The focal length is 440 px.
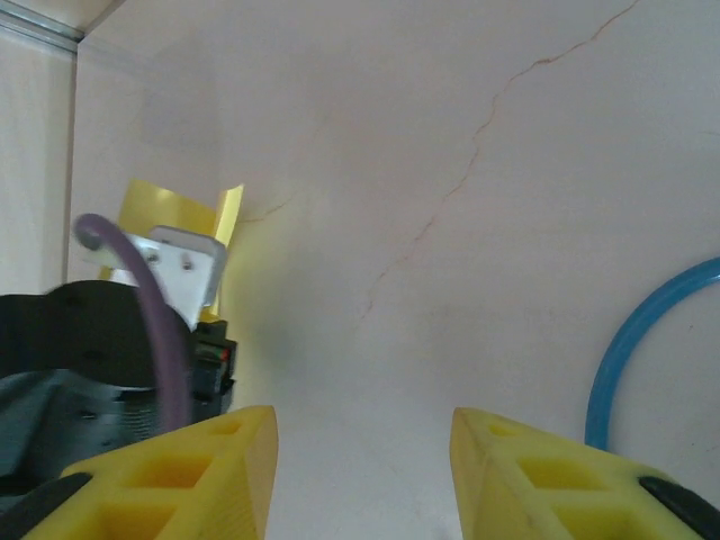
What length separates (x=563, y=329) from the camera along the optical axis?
0.20m

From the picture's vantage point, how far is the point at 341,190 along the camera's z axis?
296 millimetres

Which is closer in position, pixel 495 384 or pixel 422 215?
pixel 495 384

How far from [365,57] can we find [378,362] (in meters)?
0.20

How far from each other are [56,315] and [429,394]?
0.18 m

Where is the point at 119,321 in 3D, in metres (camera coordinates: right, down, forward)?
(-0.088, 0.019, 0.162)

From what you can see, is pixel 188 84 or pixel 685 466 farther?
pixel 188 84

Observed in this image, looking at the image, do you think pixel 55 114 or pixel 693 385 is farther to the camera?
pixel 55 114

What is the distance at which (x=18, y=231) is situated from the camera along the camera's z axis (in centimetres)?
63.5

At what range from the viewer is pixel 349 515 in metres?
0.28

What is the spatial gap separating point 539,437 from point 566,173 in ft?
0.53

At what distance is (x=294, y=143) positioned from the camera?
0.33 metres

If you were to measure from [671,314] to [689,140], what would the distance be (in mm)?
71

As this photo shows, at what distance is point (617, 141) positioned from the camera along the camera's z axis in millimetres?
193

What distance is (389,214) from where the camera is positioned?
270 mm

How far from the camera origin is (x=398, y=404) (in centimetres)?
26.0

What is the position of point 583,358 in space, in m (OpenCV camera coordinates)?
(0.102, 0.040, 0.198)
